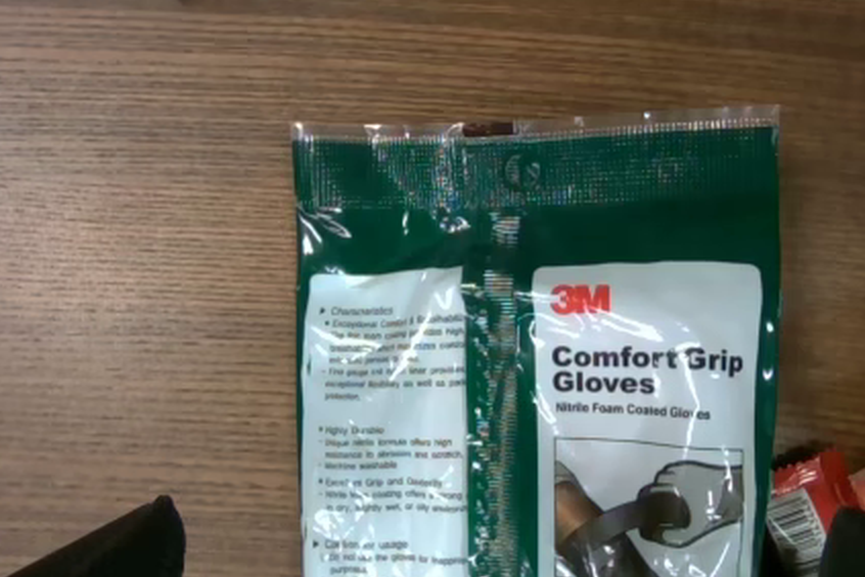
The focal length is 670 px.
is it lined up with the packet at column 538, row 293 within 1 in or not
Yes
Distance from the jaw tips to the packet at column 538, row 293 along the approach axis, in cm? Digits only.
9.4
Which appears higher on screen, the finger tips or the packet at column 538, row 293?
The packet at column 538, row 293
